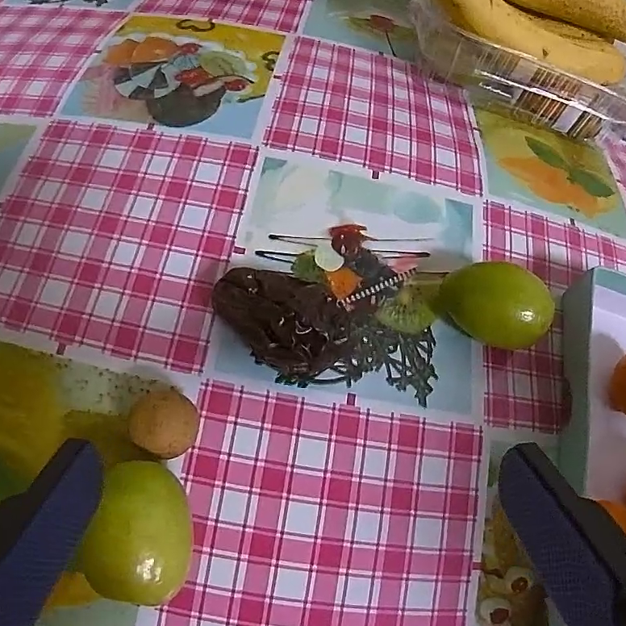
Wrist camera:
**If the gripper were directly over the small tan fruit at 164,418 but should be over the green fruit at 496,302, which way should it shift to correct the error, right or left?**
right

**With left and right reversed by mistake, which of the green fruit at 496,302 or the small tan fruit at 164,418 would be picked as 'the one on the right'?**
the small tan fruit

